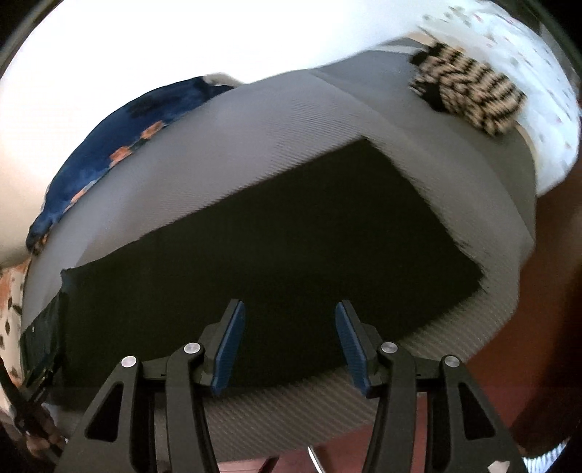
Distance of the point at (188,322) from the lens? The point at (188,322) sits about 16.0 cm away.
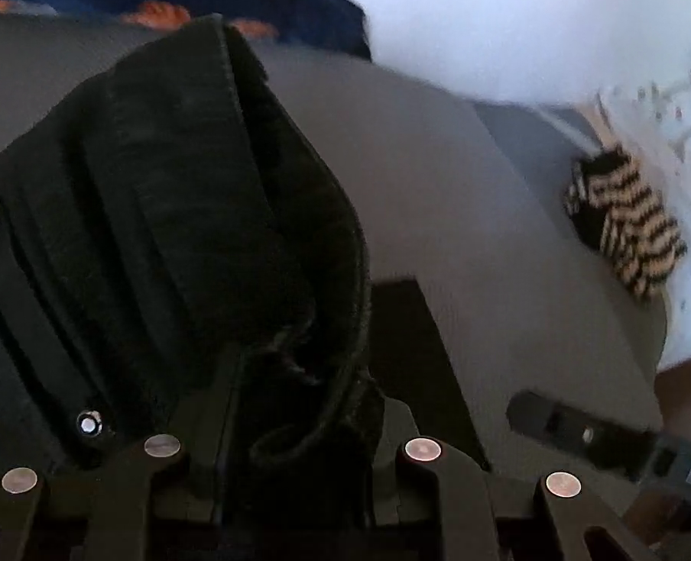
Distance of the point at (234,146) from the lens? The point at (234,146) sits about 11.6 cm away.
